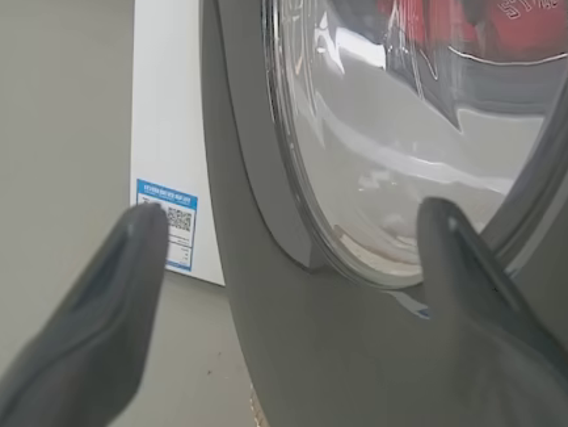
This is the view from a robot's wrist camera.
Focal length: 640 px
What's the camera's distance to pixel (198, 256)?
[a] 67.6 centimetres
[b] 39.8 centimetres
a

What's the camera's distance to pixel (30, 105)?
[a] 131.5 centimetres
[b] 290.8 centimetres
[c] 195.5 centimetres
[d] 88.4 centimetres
d

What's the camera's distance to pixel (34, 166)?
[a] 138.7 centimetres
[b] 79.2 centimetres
b

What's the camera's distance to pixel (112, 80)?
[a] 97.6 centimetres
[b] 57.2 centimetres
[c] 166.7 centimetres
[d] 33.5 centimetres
a

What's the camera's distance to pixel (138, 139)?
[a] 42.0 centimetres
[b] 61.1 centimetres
b

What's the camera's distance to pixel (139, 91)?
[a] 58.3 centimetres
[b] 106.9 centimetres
a

